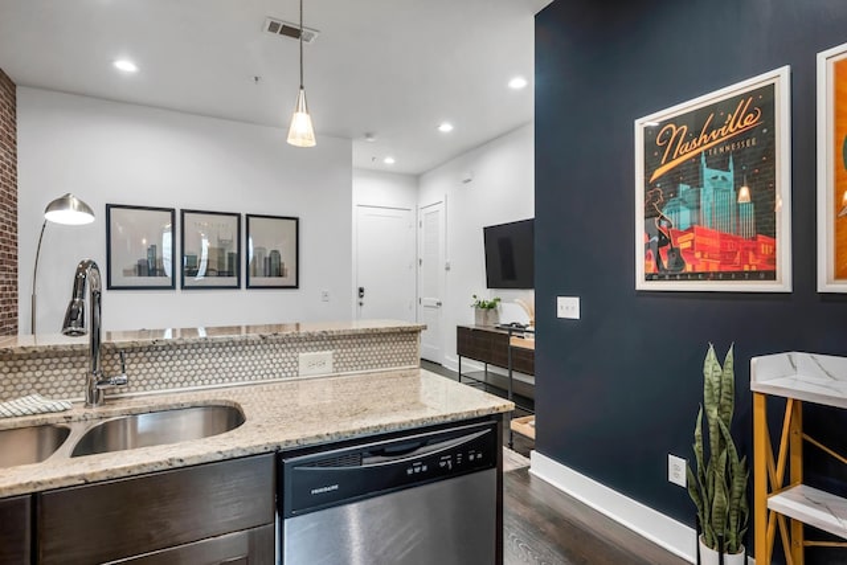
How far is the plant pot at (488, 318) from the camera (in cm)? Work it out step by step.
Edges: (474, 317), (499, 317)
Actual size: about 28.7 cm
Size in pixels = 499 - 474 = 25 px
Focal length: about 440 px
Distance from the camera = focal length * actual size / size in pixels = 440 * 28.7 / 25 = 505.1 cm
